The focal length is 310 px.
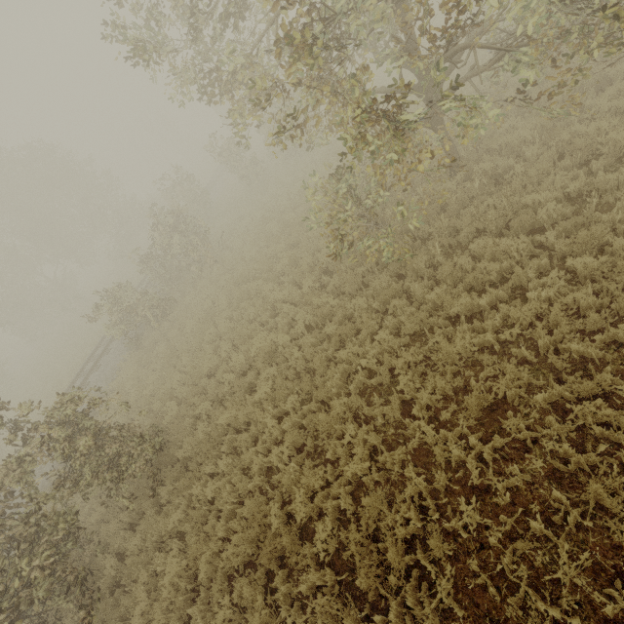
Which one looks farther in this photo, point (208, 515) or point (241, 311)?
point (241, 311)

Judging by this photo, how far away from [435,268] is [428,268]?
0.63 ft

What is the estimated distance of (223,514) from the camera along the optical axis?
696cm

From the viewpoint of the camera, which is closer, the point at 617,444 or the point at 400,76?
the point at 617,444

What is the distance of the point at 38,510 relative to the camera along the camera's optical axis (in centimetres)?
719

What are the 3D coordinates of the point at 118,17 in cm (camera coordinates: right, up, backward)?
(-458, 699, -739)

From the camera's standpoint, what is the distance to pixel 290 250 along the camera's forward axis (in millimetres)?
13648

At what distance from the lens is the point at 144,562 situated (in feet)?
24.6

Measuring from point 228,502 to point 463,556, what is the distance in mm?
5054

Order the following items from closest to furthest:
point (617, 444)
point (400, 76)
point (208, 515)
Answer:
point (617, 444) < point (400, 76) < point (208, 515)

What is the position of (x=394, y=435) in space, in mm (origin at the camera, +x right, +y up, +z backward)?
(1646, -2465, -6234)

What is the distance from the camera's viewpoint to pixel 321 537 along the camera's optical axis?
5.46m

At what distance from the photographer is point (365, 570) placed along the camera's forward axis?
4918mm

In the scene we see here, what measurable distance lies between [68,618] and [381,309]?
33.3 feet

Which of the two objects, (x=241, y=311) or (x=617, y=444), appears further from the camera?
(x=241, y=311)

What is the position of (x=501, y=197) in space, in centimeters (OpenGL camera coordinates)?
(490, 296, -806)

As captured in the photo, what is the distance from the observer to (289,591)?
5562 mm

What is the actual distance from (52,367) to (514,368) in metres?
28.9

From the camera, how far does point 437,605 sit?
4418 mm

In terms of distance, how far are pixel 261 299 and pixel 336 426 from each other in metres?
6.00

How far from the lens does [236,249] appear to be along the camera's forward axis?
17.5 m

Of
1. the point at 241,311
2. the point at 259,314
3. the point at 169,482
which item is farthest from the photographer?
the point at 241,311
